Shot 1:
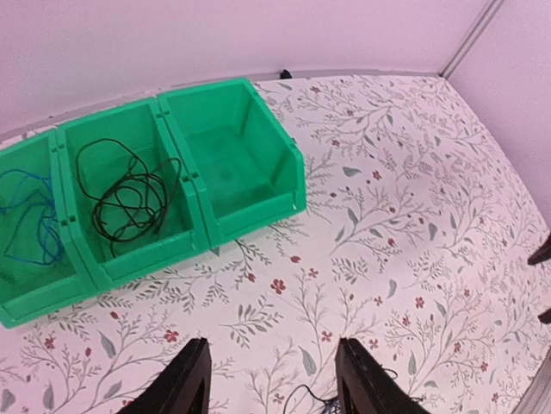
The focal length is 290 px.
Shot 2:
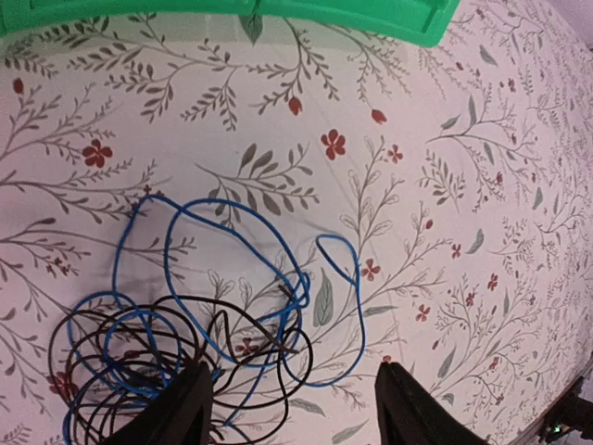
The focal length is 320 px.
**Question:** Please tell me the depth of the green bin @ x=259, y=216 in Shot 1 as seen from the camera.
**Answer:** approximately 31.2cm

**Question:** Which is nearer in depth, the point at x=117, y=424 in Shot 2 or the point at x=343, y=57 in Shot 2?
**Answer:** the point at x=117, y=424 in Shot 2

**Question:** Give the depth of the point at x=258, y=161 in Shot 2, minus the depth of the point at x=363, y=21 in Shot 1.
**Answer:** -31.9cm

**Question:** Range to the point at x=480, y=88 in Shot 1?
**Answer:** approximately 65.8cm

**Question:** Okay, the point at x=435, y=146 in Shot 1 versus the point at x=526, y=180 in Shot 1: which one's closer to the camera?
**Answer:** the point at x=435, y=146 in Shot 1

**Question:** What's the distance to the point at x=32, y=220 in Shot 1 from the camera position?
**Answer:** approximately 27.4cm

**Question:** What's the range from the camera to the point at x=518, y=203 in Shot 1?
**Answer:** approximately 52.2cm

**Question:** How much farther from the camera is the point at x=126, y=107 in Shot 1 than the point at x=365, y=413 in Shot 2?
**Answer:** 9.2cm

